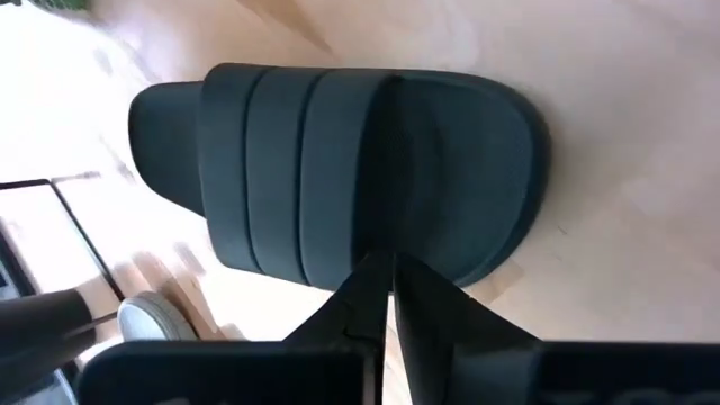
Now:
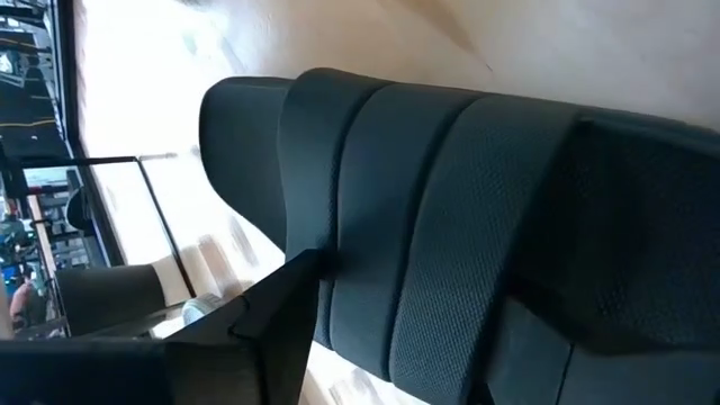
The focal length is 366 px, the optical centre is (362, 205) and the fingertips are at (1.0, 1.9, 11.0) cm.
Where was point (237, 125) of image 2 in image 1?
[161, 124]
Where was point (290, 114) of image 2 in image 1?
[206, 103]
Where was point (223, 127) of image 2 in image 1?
[152, 130]
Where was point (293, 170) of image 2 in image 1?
[209, 150]
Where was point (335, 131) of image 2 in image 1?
[240, 110]
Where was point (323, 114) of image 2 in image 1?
[230, 97]
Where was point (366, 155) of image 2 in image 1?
[258, 121]
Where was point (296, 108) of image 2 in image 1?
[210, 97]
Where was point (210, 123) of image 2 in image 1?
[140, 127]
